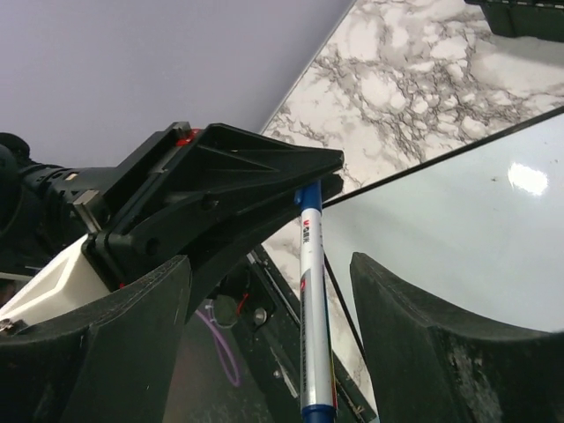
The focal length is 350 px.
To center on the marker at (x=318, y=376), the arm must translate right.
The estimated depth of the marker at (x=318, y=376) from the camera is 11 centimeters.
